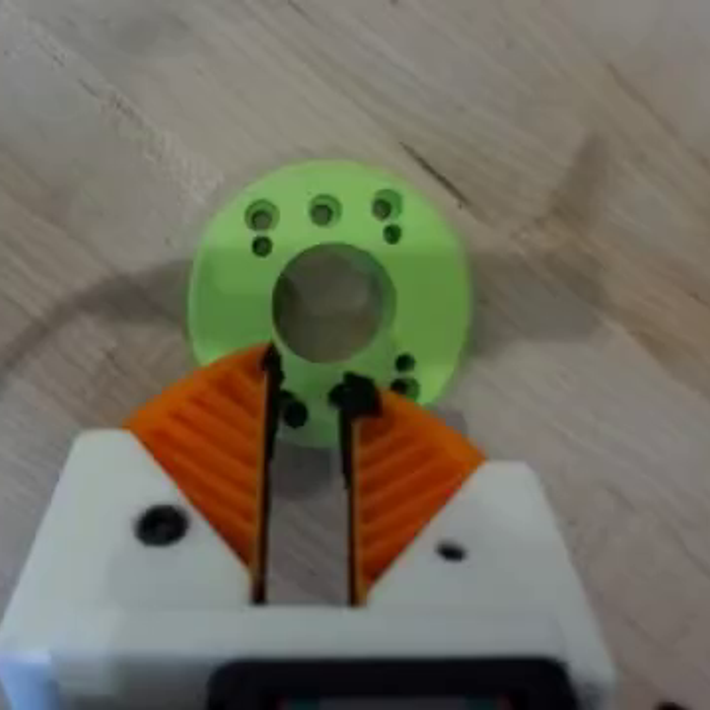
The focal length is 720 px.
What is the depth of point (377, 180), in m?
0.200
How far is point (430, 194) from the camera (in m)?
0.238
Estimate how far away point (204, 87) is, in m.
0.230
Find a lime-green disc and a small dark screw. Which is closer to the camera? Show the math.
Lime-green disc: pixel (334, 206), depth ≈ 20.1 cm
Small dark screw: pixel (162, 523), depth ≈ 14.6 cm
Comparison: 14.6 < 20.1
Closer: small dark screw
